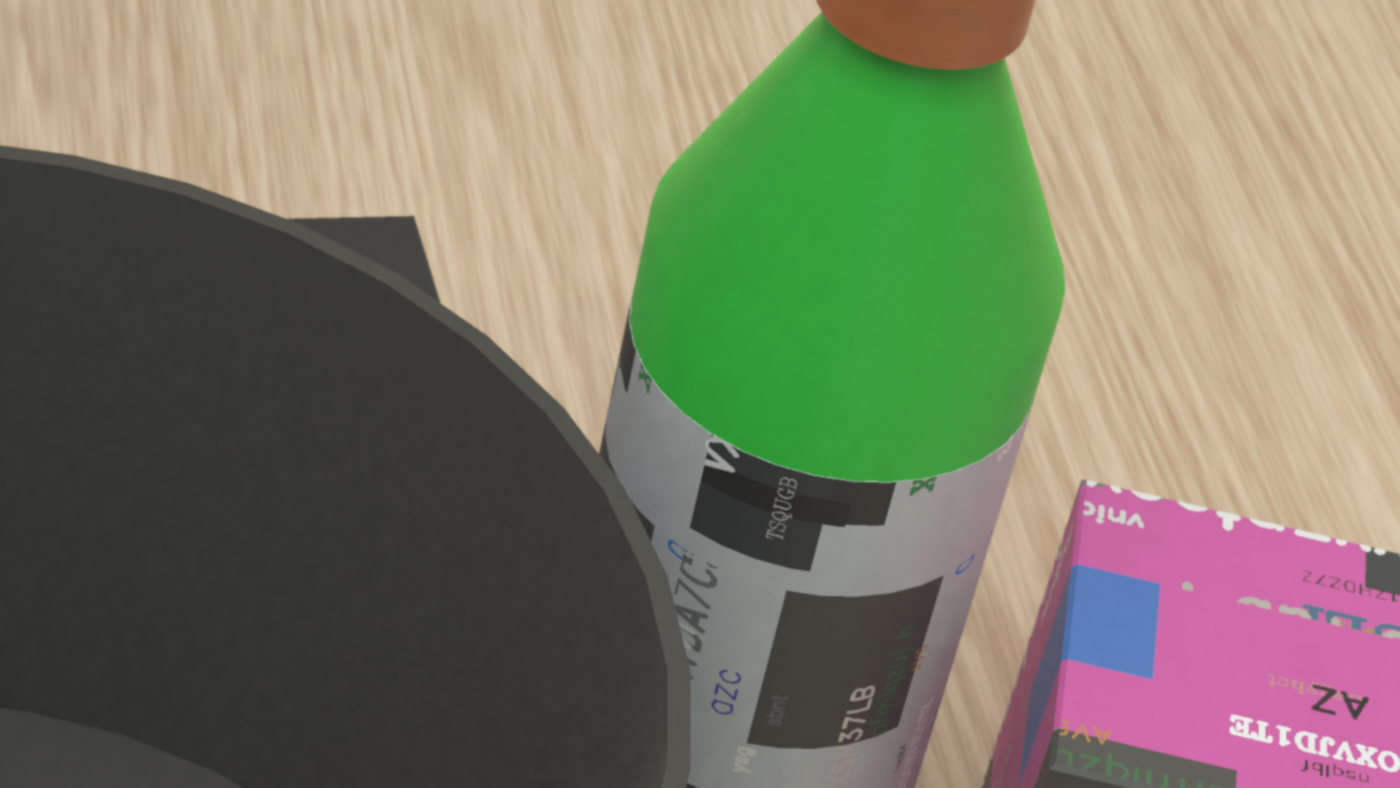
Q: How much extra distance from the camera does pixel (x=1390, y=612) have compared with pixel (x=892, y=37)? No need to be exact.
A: Approximately 82mm.
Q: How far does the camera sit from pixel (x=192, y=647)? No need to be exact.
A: 565mm, roughly.
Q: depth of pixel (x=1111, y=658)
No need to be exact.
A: Roughly 535mm.
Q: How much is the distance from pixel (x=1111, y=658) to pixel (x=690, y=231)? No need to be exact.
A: Somewhere around 97mm.
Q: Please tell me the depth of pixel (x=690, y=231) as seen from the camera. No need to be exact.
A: About 497mm from the camera.
